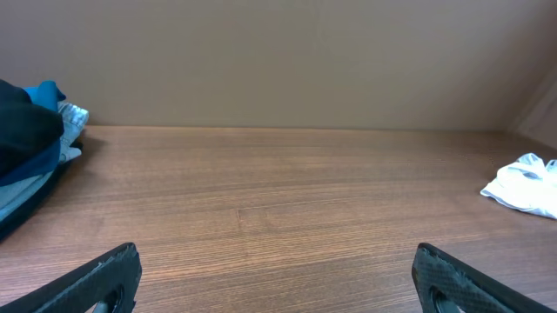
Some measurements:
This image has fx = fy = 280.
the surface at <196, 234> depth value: 34.0 cm
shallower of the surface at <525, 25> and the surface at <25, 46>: the surface at <25, 46>
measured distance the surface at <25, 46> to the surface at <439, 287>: 63.0 cm
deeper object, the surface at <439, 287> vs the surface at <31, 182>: the surface at <31, 182>
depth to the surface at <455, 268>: 7.4 cm
